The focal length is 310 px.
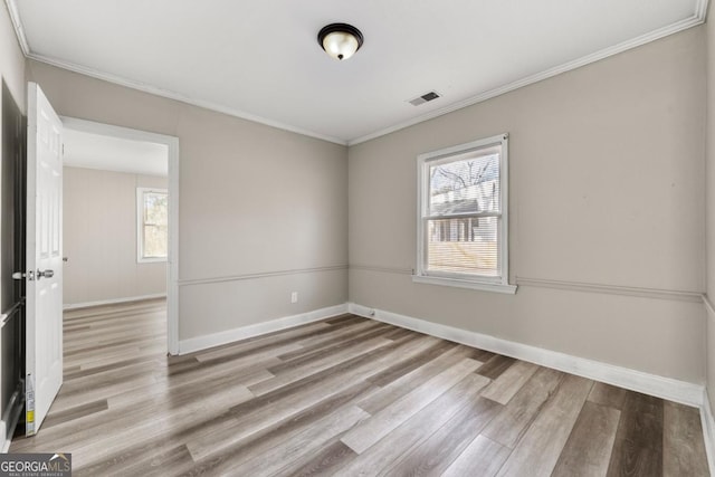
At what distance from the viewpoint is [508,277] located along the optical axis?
9.69ft

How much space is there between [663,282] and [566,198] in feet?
2.85

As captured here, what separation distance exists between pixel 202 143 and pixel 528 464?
3.72 m

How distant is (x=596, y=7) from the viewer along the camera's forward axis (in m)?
1.93

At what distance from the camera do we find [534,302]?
110 inches

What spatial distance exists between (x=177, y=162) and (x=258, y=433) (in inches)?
101

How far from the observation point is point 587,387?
2.34m

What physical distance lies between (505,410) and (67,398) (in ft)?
10.2

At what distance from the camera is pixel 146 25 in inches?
82.3

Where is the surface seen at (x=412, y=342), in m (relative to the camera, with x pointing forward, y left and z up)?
(3.37, -0.60, -1.14)

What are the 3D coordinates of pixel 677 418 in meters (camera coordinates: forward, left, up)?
(1.94, -2.01, -1.13)

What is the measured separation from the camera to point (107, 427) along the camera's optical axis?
1903 mm

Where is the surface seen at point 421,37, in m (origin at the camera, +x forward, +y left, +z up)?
(2.21, -0.46, 1.44)

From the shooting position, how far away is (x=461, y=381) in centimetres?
248

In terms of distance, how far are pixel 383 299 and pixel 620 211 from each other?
2670 mm

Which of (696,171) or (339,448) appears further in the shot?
(696,171)

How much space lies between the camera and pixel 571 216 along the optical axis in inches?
102

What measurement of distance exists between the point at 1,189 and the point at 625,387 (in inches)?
172

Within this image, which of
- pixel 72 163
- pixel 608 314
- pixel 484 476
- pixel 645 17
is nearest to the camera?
pixel 484 476

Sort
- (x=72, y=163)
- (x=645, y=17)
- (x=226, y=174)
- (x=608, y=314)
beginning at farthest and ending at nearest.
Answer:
(x=72, y=163)
(x=226, y=174)
(x=608, y=314)
(x=645, y=17)

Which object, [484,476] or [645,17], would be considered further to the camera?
[645,17]

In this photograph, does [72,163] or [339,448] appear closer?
[339,448]

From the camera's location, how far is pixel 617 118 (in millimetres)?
2359
